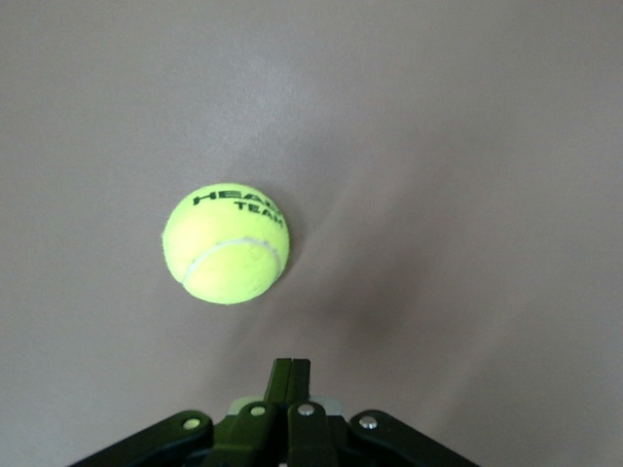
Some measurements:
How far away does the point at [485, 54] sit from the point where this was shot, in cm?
23.2 cm
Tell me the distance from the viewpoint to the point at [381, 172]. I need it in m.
0.235 m
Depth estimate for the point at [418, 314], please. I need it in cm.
24.7 cm
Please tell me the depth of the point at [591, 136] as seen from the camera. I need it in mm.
243 mm
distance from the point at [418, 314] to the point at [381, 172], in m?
0.096 m
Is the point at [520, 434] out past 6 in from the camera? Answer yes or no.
yes
